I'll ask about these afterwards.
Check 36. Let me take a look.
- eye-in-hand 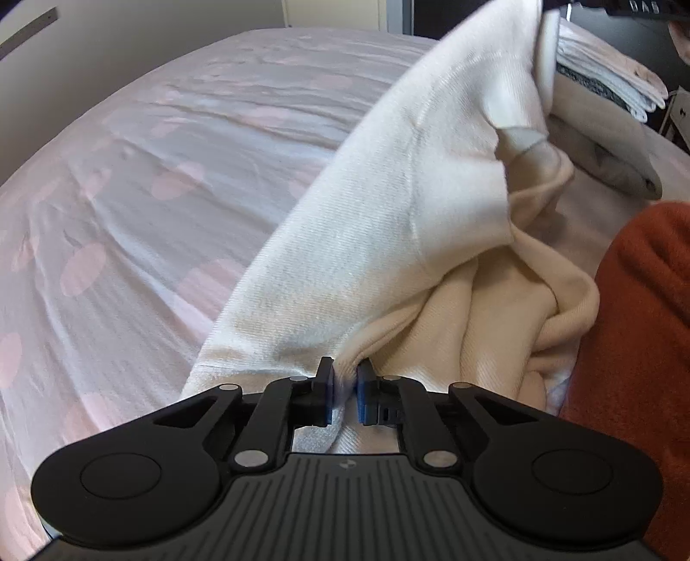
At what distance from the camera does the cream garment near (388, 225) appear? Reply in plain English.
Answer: Roughly 5.7 inches from the viewpoint.
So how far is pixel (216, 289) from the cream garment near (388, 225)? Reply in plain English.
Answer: It's about 5.7 inches.
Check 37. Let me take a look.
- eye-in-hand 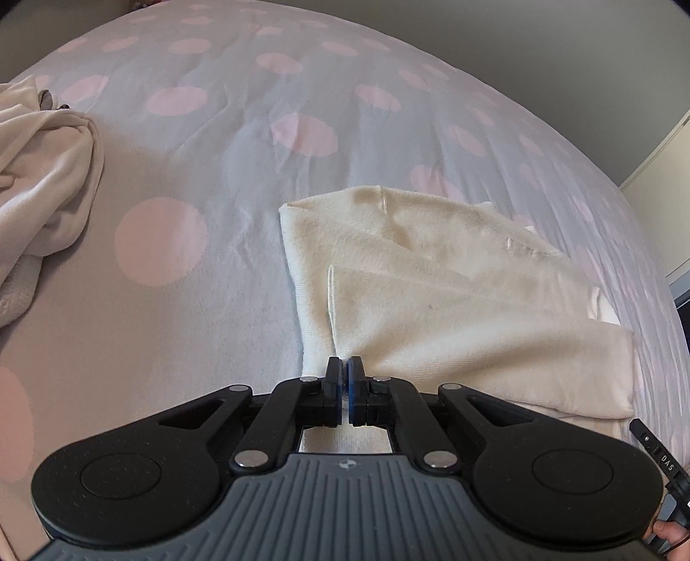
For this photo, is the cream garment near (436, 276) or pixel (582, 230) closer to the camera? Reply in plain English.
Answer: The cream garment near (436, 276).
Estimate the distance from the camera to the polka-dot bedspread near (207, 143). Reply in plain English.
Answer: Around 9.9 inches.
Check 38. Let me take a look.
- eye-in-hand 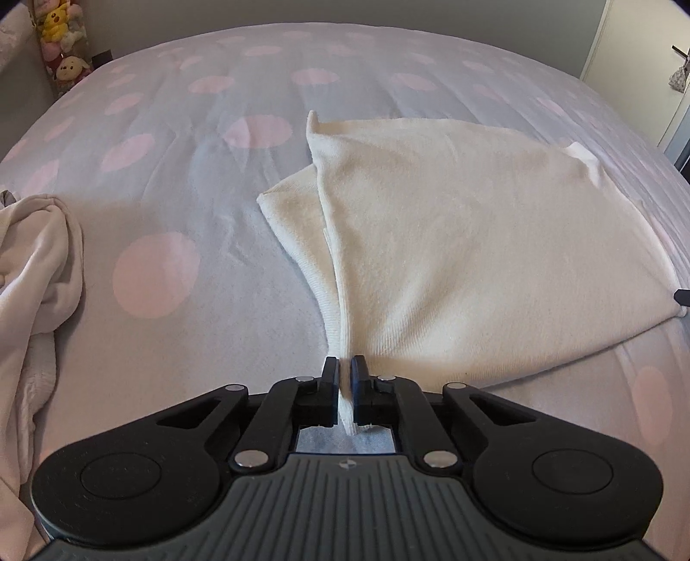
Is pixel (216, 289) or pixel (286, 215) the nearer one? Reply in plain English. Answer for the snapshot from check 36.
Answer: Pixel (216, 289) is nearer the lens.
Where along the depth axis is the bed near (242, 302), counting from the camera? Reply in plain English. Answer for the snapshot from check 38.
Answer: Roughly 7.5 inches from the viewpoint.
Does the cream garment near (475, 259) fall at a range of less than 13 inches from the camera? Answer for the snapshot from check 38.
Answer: yep
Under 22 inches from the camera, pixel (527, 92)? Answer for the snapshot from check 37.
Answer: nope
